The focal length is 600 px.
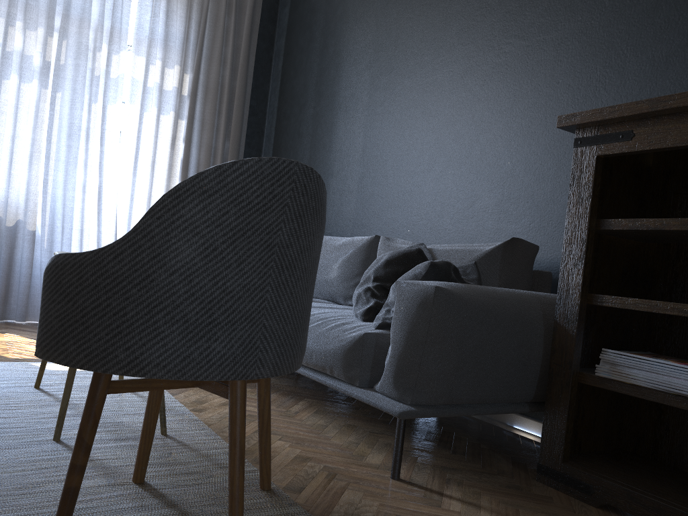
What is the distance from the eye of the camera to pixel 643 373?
1.67 meters

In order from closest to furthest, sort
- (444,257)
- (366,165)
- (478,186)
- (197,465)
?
1. (197,465)
2. (444,257)
3. (478,186)
4. (366,165)

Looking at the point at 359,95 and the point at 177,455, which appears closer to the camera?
the point at 177,455

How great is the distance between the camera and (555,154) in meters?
2.48

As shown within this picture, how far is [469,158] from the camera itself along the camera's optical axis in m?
2.92

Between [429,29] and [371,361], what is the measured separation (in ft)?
7.02

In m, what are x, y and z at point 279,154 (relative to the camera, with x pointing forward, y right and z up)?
(4.80, -0.52, 0.91)

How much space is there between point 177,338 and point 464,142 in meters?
2.18

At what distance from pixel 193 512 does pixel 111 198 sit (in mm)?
3347

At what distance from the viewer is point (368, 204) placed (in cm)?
364

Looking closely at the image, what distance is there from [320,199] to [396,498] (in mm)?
862

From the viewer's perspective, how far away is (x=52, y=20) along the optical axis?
13.1ft

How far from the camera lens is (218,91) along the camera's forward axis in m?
4.62

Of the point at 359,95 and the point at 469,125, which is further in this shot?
the point at 359,95

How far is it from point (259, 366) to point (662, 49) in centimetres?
187

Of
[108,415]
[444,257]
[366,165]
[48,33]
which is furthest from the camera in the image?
[48,33]

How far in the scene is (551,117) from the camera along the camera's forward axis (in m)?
2.52

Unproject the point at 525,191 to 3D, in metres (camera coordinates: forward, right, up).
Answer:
(2.60, 0.79, 0.33)

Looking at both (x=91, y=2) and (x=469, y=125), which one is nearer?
(x=469, y=125)

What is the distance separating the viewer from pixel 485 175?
2.82m

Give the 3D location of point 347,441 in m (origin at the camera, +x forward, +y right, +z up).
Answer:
(2.10, 0.01, -0.61)

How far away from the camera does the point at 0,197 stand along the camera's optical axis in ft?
12.9

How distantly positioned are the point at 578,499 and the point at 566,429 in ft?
0.66
